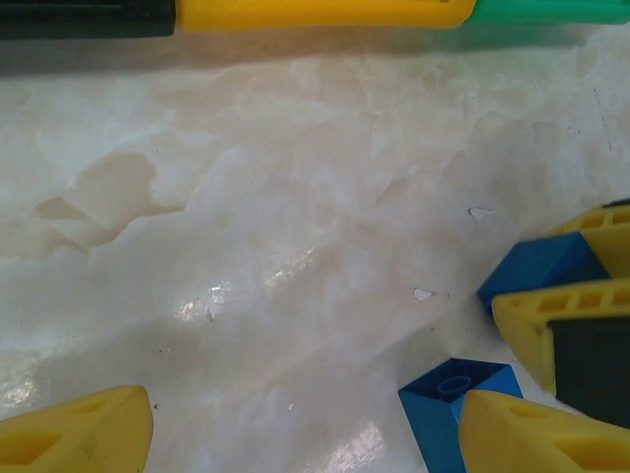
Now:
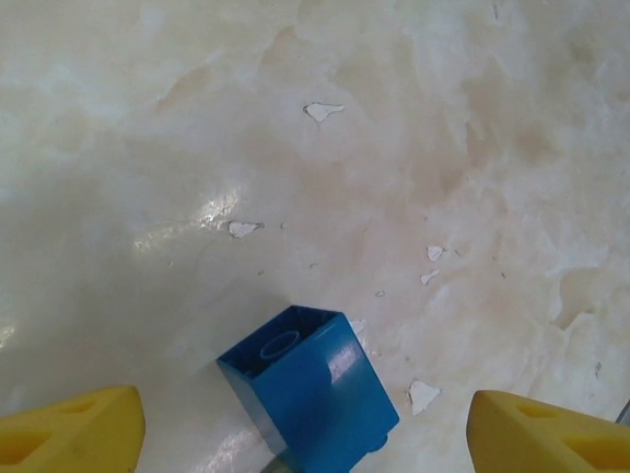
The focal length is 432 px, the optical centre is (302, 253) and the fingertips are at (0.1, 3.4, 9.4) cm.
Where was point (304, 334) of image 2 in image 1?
[476, 380]
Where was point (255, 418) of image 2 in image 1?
[422, 443]
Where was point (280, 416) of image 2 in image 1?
[450, 442]
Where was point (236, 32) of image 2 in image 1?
[428, 153]
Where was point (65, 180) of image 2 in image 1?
[318, 245]
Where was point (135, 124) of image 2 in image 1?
[362, 212]
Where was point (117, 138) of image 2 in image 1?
[350, 221]
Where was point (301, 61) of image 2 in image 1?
[467, 177]
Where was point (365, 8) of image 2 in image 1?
[512, 139]
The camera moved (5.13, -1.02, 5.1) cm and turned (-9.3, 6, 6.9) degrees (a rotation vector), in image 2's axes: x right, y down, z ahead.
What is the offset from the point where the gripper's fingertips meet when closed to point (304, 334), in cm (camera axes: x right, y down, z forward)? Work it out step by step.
In image 1: (476, 380)
Lens distortion: small
Without the rotation = (476, 380) rotated by (9.3, -6, -6.9) degrees = (430, 286)
Shift in x = 430 - 304 = 126 px
Pixels from centre = 430 - 302 = 128 px
Depth = (focal length * move right - pixels from centre * move ahead) / shift = (432 * 5.13 - 128 * 5.1) / 126 = (2216.16 - 652.8) / 126 = 1563.36 / 126 = 12.4 cm
Right of the camera = (x - centre x) * depth / focal length = (304 - 302) * 12.4 / 432 = 0.1 cm
Down from the camera = (y - centre y) * depth / focal length = (334 - 253) * 12.4 / 432 = 2.3 cm
From the fingertips = (right, down, depth) - fingertips = (0.1, 2.3, 12.4) - (0.1, 3.4, 9.4) = (0.0, -1.1, 3.0) cm
Is that point where the fingertips would close? no
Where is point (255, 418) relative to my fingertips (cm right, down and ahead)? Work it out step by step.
In image 1: (422, 443)
Lens distortion: small
Without the rotation = (422, 443) rotated by (9.3, -6, -6.9) degrees = (386, 349)
Shift in x = 386 - 255 = 131 px
Pixels from centre = 386 - 302 = 84 px
Depth = (focal length * move right - pixels from centre * move ahead) / shift = (432 * 5.13 - 84 * 5.1) / 131 = (2216.16 - 428.4) / 131 = 1787.76 / 131 = 13.6 cm
Right of the camera = (x - centre x) * depth / focal length = (255 - 302) * 13.6 / 432 = -1.5 cm
Down from the camera = (y - centre y) * depth / focal length = (418 - 253) * 13.6 / 432 = 5.2 cm
From the fingertips = (right, down, depth) - fingertips = (-1.5, 5.2, 13.6) - (0.1, 3.4, 9.4) = (-1.6, 1.8, 4.2) cm
Is that point where the fingertips would close? no
